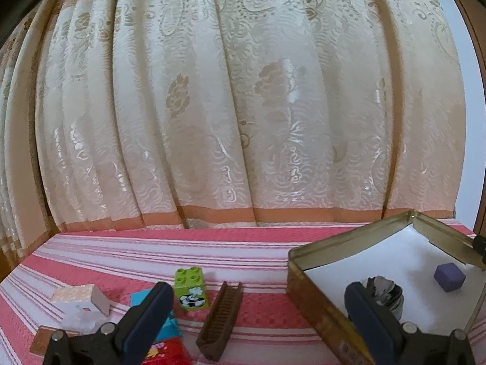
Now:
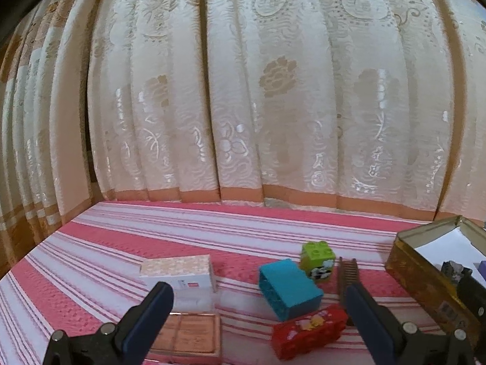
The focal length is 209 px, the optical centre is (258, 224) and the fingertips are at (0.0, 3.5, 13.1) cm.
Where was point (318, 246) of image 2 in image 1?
[188, 272]
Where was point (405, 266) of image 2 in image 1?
[298, 291]
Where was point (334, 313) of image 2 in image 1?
[169, 346]
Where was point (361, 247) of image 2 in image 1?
[266, 266]
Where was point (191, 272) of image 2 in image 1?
[80, 299]
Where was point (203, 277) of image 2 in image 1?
[88, 303]
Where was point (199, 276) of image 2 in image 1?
[85, 302]
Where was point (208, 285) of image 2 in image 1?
[96, 310]
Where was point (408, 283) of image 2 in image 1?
[306, 311]
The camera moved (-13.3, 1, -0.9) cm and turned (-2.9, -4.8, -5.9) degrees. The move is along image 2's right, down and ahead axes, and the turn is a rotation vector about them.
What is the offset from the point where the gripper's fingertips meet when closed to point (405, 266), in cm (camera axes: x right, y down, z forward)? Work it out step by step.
In image 1: (298, 291)
Lens distortion: too large to triangulate
Depth by eye ≈ 21.1 cm
Right of the camera ≈ 18.5 cm
Down from the camera ≈ 5.3 cm
Offset = (right, down, depth) − fingertips = (18.5, 5.3, 21.1) − (0.0, 3.5, 13.1) = (18.5, 1.8, 8.0) cm
Is that point where the fingertips would close? no
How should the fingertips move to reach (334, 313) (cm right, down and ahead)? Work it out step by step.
In image 1: (169, 346)
Lens distortion: too large to triangulate
Depth by eye ≈ 15.7 cm
Right of the camera ≈ 6.4 cm
Down from the camera ≈ 7.5 cm
Offset = (right, down, depth) − fingertips = (6.4, 7.5, 15.7) − (0.0, 3.5, 13.1) = (6.4, 4.0, 2.6) cm
Is that point where the fingertips would close? no
